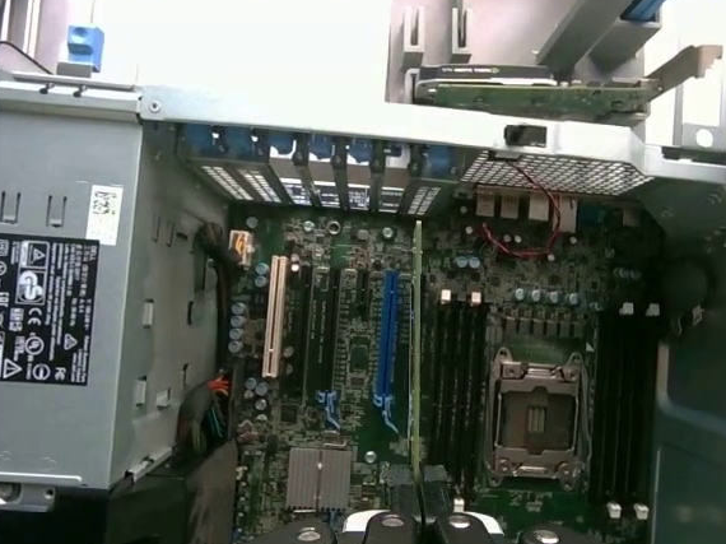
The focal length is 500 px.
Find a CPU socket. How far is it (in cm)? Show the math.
Position in the image: (534, 412)
Edges: (533, 476), (539, 366)
Size in the image = sqrt((539 - 533)^2 + (476 - 366)^2) = 110 px
Physical size: about 8.1 cm
Distance from the camera = focal length * physical size / size in the image = 500 * 8.1 / 110 = 36.8 cm
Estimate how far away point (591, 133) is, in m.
0.230
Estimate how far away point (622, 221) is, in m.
0.363
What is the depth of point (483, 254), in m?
0.378
